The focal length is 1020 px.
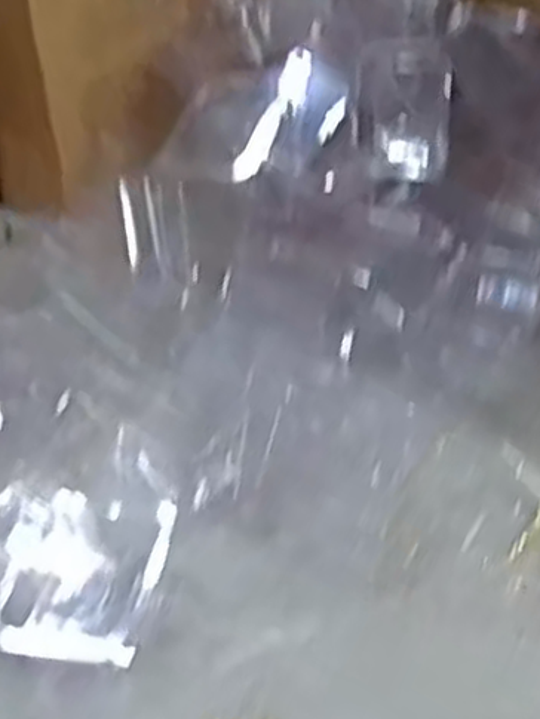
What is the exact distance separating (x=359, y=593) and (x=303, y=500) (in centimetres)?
6.3

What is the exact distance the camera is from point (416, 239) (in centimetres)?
67.7

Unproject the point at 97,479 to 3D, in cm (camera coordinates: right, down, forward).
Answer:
(-9.5, 6.6, 58.0)

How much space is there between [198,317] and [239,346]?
4.0 cm

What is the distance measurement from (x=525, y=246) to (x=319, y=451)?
24.1 centimetres

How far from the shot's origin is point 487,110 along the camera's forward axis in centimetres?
78.0

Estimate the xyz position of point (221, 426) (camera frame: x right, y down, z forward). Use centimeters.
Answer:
(-2.7, 3.8, 59.7)

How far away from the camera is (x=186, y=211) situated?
659mm

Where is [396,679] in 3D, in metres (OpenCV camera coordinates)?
(0.059, 0.147, 0.484)

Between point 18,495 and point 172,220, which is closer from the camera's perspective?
point 18,495

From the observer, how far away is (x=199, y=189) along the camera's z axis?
0.66 meters

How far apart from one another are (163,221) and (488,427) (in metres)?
0.24

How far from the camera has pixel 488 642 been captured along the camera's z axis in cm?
49.8

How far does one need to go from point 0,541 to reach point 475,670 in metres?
0.25

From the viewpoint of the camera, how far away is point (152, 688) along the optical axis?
488mm

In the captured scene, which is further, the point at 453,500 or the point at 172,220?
the point at 172,220

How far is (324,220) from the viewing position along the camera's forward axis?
2.173 ft

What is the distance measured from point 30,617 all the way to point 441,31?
47.0 cm

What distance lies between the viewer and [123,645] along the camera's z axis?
49.0 cm

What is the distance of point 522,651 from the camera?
0.49 meters
